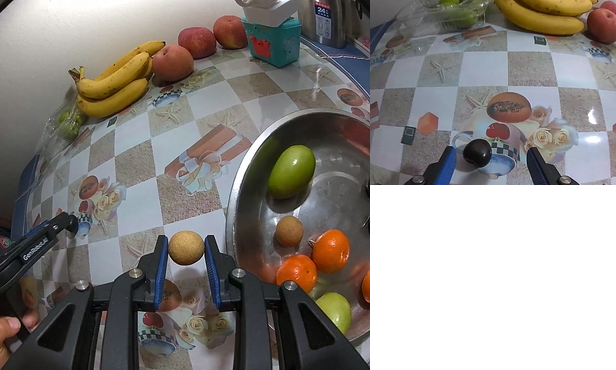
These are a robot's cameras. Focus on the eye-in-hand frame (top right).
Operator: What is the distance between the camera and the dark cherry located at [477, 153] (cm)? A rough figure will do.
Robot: The range from the camera to the dark cherry located at [477, 153] is 15 cm.
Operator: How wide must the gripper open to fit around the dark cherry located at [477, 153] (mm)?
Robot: The physical width of the dark cherry located at [477, 153] comes out to 28 mm.
